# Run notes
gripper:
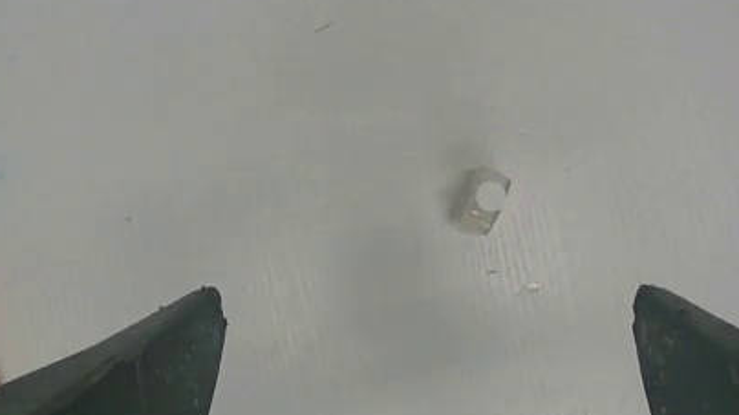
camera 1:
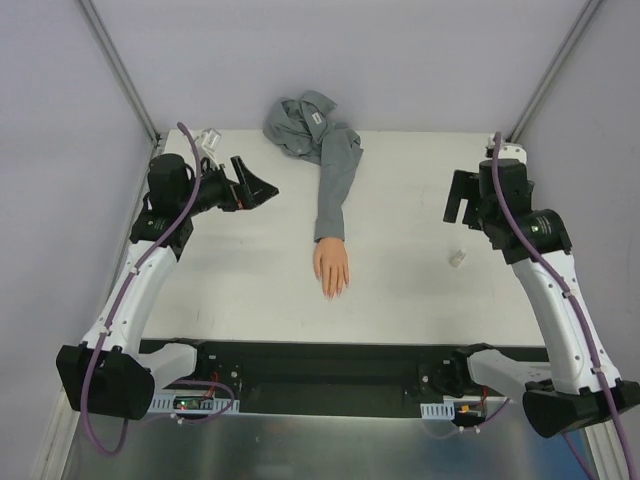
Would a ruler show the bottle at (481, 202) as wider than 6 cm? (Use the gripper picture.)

no

